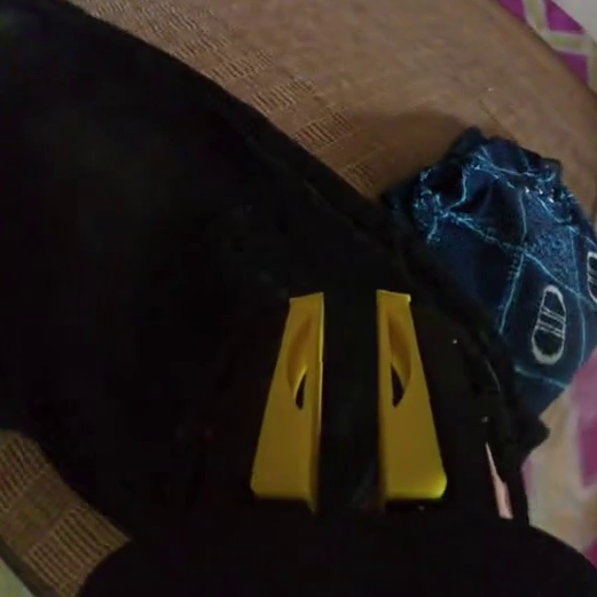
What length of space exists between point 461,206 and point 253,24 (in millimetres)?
460

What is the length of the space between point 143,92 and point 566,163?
2.868 feet

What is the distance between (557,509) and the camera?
0.930ft

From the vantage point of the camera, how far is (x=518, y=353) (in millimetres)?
299

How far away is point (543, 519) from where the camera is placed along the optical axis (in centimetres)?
27.6

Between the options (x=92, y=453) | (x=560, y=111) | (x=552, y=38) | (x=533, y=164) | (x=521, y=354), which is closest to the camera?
(x=92, y=453)

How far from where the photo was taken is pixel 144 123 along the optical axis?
318 millimetres

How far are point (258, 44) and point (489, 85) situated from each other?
545 mm

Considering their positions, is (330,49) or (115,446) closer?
(115,446)

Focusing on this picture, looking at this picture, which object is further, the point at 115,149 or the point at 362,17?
the point at 362,17

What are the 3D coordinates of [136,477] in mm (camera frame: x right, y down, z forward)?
(-121, 126, 200)

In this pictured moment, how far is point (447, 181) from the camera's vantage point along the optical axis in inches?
13.26

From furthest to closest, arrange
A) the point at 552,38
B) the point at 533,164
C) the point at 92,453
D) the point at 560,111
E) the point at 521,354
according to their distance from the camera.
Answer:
1. the point at 552,38
2. the point at 560,111
3. the point at 533,164
4. the point at 521,354
5. the point at 92,453

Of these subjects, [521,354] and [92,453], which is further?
[521,354]

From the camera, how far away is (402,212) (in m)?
0.331

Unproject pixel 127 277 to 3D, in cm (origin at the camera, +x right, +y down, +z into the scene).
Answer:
(-14.6, -1.7, 25.9)

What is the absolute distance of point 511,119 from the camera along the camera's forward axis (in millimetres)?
545

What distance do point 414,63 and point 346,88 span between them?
0.736 ft

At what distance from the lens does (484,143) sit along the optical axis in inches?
15.75

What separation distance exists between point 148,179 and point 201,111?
110 millimetres

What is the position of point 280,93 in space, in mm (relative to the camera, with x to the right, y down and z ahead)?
(-33, -273, 387)

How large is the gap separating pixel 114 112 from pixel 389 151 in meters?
0.349

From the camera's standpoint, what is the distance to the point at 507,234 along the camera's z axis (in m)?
0.333
